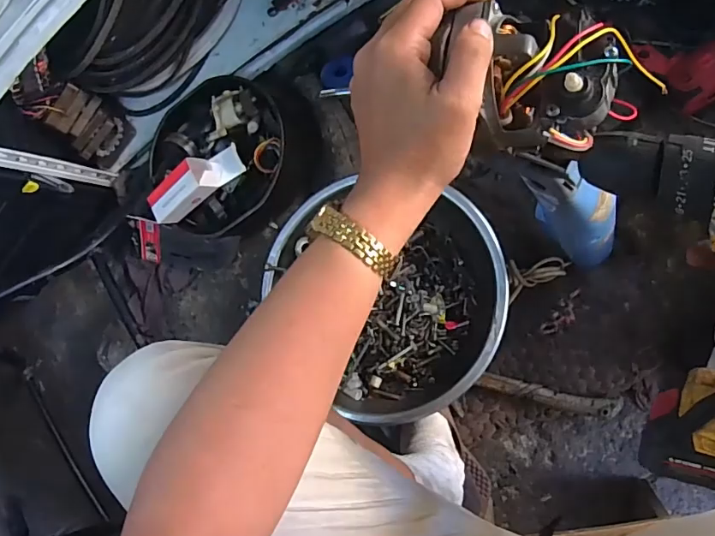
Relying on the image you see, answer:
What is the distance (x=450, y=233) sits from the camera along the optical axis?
67.2cm

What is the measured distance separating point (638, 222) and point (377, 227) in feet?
1.63

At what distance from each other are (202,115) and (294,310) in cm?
56.2

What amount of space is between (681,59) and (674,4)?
115 millimetres

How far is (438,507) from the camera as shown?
1.240 ft

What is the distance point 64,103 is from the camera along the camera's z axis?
69.0 cm

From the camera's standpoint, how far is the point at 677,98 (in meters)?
0.56

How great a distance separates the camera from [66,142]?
2.375ft

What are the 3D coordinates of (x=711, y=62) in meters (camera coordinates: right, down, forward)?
(0.442, -0.281, 0.536)

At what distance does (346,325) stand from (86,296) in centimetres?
81.9

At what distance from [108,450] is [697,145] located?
38.7 cm

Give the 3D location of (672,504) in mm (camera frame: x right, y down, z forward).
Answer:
(426, 326, 583)

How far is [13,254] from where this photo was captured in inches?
32.90

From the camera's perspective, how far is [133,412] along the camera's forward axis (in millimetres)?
297

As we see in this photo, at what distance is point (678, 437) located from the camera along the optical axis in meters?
0.27

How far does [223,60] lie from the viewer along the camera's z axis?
2.385ft

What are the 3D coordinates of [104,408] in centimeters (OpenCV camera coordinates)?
(-16.7, 8.6, 30.7)
